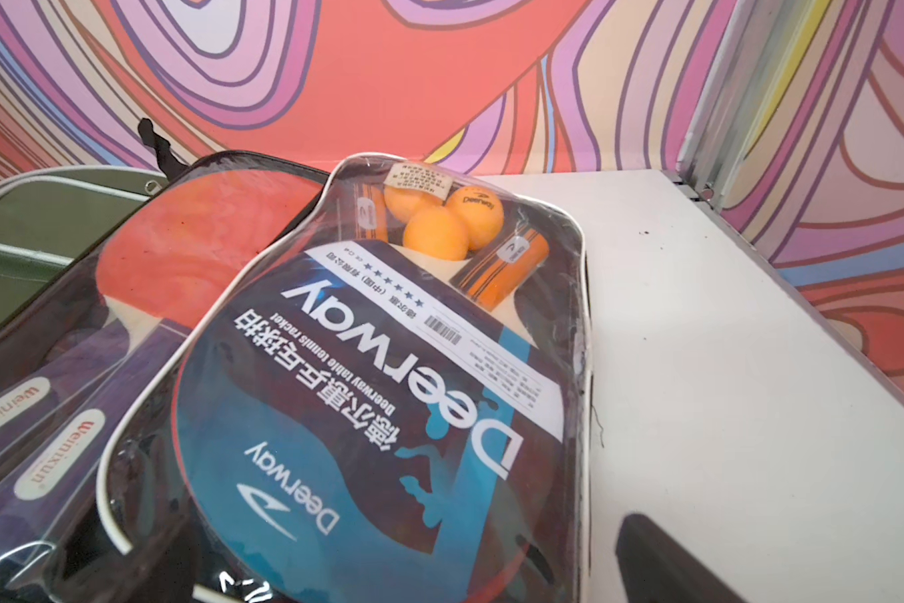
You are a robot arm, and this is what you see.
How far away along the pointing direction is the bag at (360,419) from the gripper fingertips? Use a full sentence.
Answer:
The bag at (360,419) lies ahead of the gripper tips, along the gripper axis, by 2.7 inches.
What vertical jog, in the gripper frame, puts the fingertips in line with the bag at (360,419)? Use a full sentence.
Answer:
In the gripper's frame, the vertical correction needed to align with the bag at (360,419) is 1.3 inches down.
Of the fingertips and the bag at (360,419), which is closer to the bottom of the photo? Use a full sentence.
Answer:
The fingertips are closer to the bottom edge than the bag at (360,419).
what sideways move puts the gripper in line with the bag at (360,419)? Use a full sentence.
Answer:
Measured sideways from the fingers, the position of the bag at (360,419) is 0.7 inches left.
